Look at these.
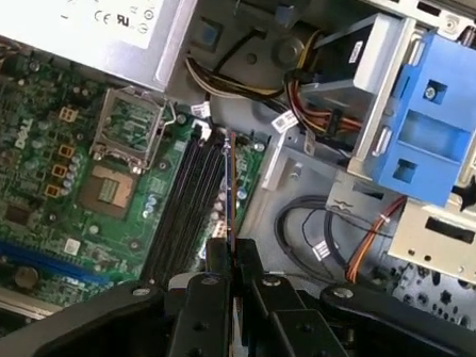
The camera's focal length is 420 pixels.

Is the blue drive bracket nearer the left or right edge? right
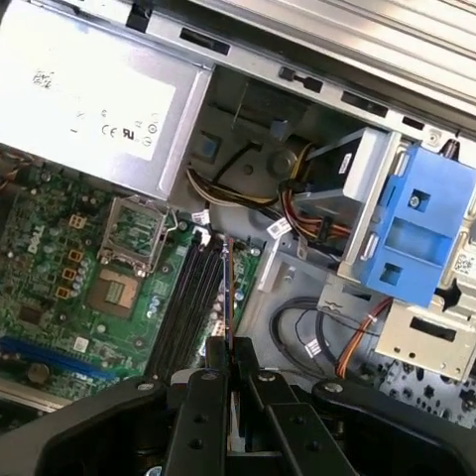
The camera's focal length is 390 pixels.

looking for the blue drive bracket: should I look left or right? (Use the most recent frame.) right
